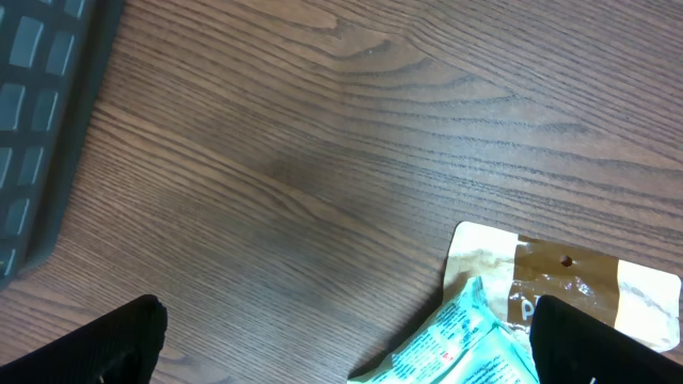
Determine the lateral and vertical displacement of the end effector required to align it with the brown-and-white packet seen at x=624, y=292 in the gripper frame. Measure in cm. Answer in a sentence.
The sideways and vertical offset from the gripper's axis to the brown-and-white packet seen at x=624, y=292 is 19.6 cm to the right and 9.4 cm down.
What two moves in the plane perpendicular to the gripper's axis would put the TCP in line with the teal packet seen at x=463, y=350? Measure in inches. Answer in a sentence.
To line the gripper up with the teal packet seen at x=463, y=350 in its own frame, it should move 3.1 in to the right and 4.6 in down.
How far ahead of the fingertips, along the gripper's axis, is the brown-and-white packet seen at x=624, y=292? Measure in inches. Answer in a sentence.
The approach-axis offset between the TCP and the brown-and-white packet seen at x=624, y=292 is 4.4 in.
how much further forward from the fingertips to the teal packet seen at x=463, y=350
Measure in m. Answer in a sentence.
In the gripper's forward direction, the gap from the tips to the teal packet seen at x=463, y=350 measures 0.085 m.
